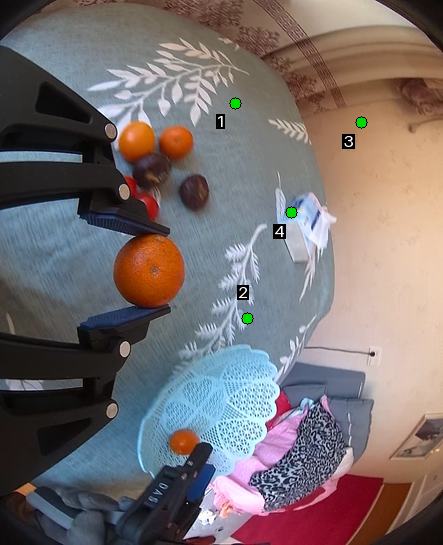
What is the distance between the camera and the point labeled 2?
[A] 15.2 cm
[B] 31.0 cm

B

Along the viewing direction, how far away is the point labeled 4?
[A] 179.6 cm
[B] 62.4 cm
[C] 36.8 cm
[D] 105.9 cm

C

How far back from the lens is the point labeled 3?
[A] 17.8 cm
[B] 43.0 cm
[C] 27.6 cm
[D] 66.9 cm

D

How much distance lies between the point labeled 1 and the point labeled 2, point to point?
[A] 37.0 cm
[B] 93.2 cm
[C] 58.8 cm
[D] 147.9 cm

A

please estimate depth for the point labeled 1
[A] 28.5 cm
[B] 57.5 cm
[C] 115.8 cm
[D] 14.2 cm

A

